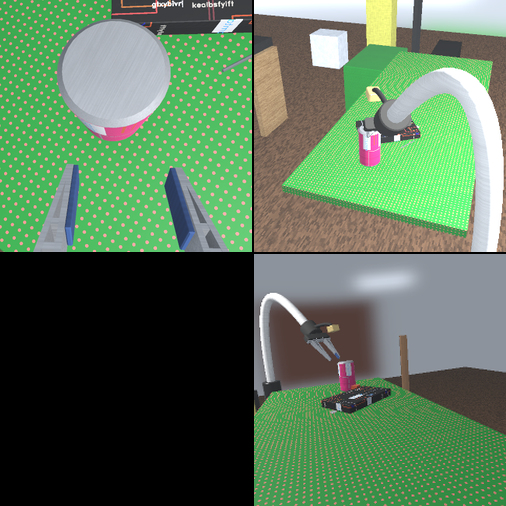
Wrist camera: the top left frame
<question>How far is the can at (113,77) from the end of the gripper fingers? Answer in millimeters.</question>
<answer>54 mm.</answer>
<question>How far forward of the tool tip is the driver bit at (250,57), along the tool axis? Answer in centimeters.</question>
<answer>16.9 cm.</answer>
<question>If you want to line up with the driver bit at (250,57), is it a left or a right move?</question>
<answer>Right.</answer>
